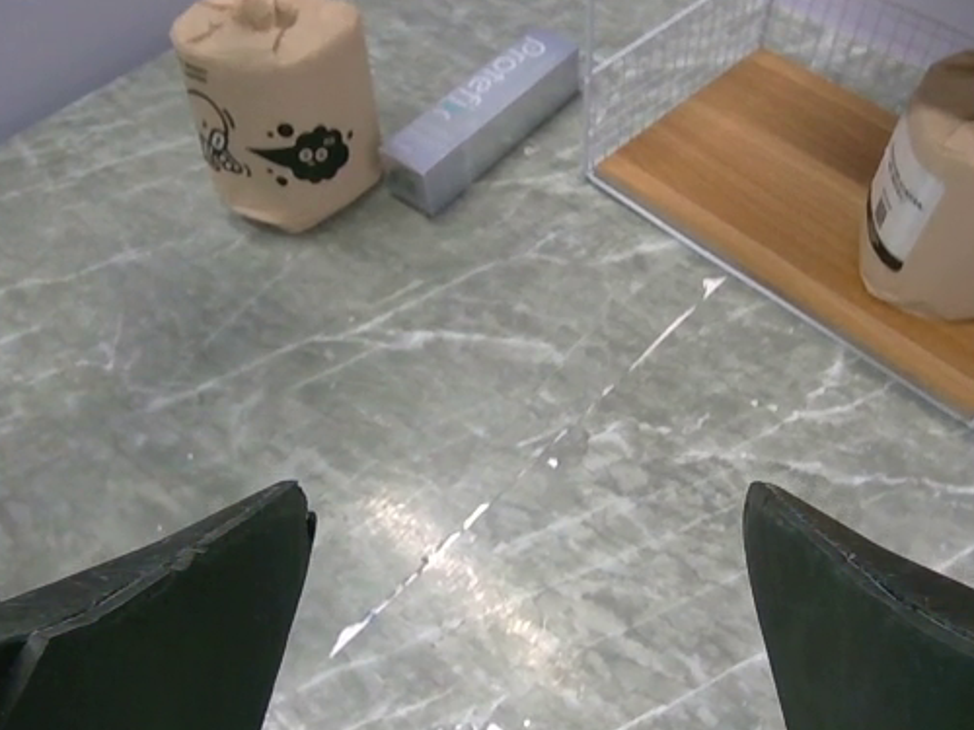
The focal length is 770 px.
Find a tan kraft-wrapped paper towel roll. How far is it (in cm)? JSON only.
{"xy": [273, 51], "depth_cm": 43.8}
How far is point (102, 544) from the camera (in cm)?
41.2
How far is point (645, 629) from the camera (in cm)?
37.7
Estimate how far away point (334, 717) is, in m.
0.361
